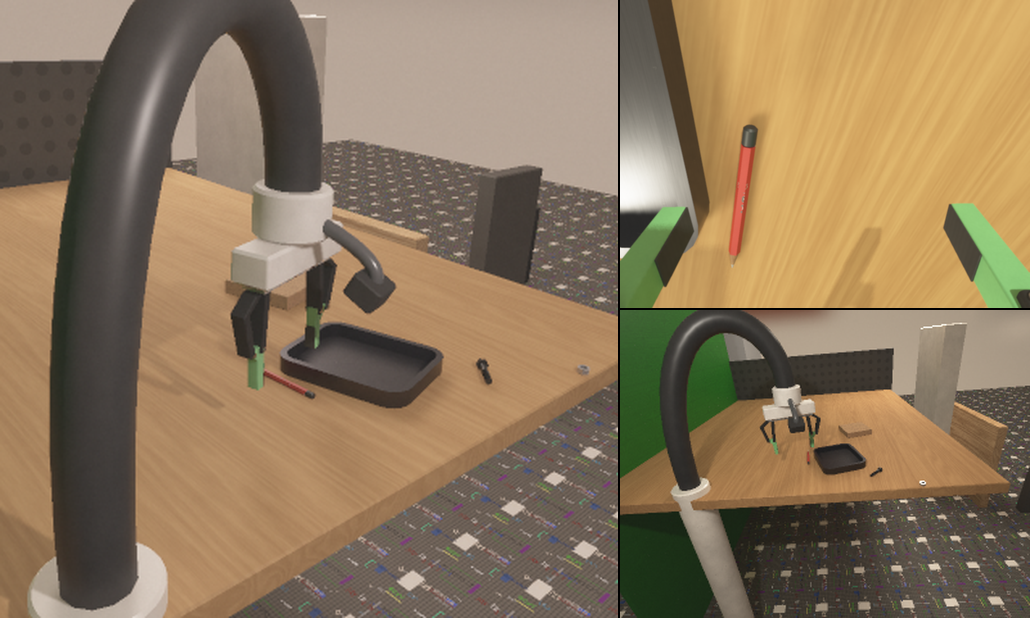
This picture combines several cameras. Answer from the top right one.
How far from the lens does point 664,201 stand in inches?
6.62

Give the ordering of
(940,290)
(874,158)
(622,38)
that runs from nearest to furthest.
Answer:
(622,38) → (874,158) → (940,290)

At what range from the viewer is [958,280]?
0.694ft

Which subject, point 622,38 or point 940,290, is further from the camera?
point 940,290

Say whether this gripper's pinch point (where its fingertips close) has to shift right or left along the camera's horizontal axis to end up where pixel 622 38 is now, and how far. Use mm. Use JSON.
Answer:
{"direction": "left", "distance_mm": 81}

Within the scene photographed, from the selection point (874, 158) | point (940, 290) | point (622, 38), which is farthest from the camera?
point (940, 290)

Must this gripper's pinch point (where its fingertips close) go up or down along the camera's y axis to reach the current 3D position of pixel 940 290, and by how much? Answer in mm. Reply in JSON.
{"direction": "down", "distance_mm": 73}

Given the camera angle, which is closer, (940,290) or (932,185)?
(932,185)

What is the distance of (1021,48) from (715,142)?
0.488 ft

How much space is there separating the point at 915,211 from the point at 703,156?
0.122 m

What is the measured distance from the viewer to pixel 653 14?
0.356 ft

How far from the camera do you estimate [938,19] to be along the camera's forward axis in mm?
127

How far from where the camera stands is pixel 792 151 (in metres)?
0.158

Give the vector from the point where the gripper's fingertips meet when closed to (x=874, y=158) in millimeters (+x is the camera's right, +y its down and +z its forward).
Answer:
(28, -22, 46)

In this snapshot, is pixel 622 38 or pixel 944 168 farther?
pixel 944 168

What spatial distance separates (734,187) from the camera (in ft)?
0.551

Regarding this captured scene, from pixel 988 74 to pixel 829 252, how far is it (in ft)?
0.440

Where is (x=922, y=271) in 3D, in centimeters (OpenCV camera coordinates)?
(6.6, 7.9, 20.6)

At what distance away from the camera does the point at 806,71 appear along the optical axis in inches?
5.40

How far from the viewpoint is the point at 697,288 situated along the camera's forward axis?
210 millimetres

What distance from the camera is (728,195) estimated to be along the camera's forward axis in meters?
0.171

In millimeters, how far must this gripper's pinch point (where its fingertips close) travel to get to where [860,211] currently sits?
68

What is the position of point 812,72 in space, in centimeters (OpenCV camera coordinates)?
(-0.6, -3.6, 13.7)

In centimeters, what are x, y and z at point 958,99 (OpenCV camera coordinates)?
(6.3, -2.6, 14.5)

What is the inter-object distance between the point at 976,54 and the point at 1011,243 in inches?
5.04

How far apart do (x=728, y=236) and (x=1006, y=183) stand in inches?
6.47
